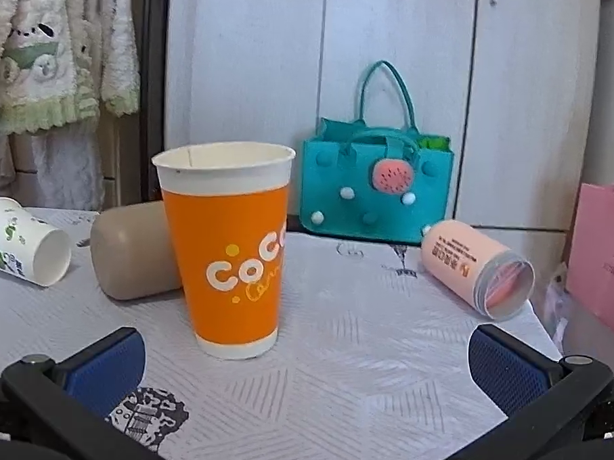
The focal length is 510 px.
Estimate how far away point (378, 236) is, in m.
1.003
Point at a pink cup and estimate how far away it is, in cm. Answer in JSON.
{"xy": [478, 277], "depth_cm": 39.6}
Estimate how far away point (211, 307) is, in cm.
31.3
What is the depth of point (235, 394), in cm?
29.4
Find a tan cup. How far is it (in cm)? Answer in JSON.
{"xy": [134, 250], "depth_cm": 36.7}
